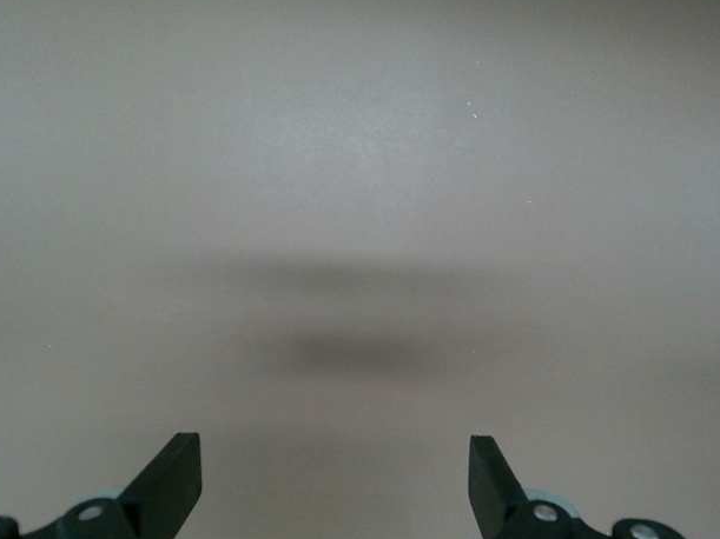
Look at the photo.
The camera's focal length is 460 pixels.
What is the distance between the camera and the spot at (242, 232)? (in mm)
456

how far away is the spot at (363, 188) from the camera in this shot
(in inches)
17.8

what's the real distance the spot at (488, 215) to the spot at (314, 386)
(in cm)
25.1

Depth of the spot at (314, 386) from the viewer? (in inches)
18.9

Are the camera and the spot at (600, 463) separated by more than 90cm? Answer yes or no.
no

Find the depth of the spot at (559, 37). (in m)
0.430

